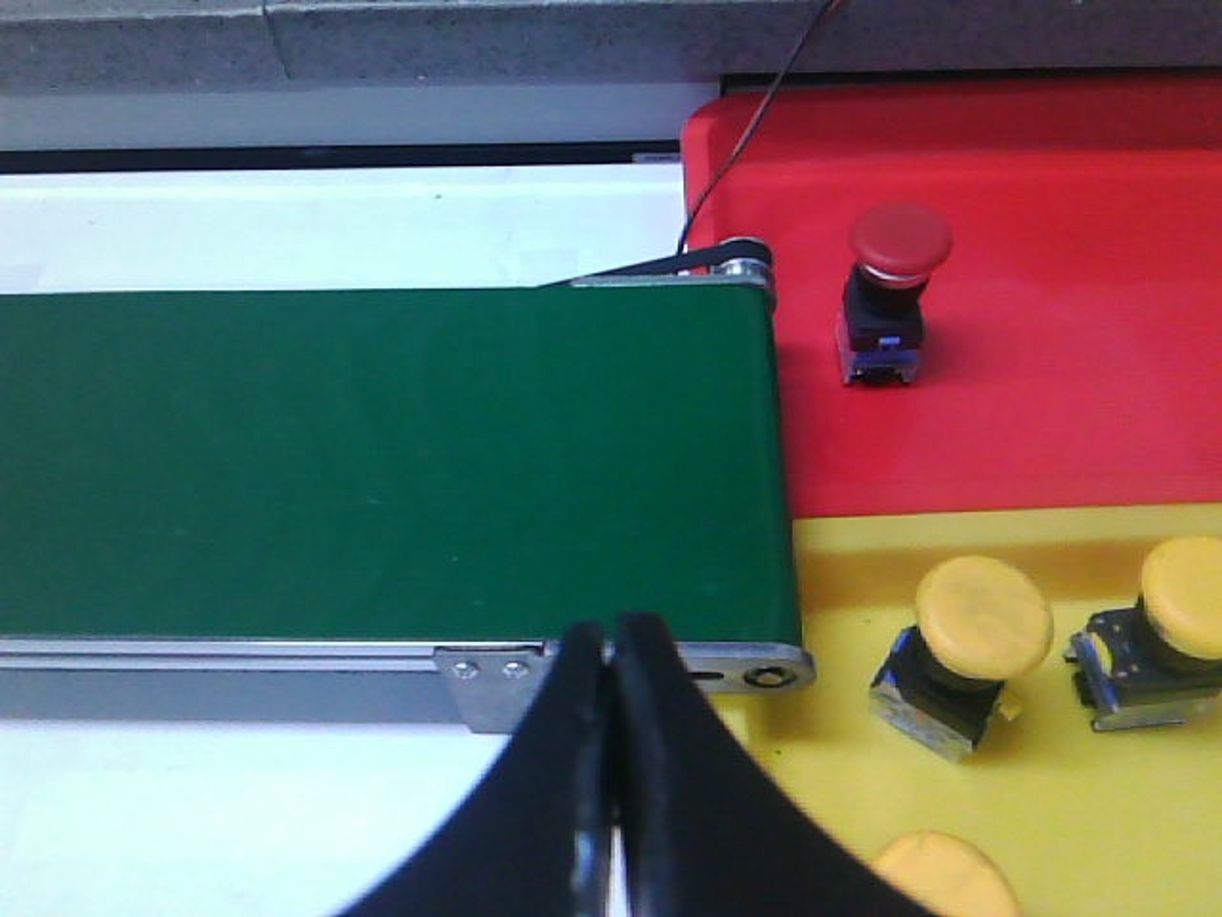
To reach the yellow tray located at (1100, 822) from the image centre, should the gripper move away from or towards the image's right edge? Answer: towards
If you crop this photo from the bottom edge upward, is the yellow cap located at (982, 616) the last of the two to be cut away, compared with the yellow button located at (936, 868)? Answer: yes
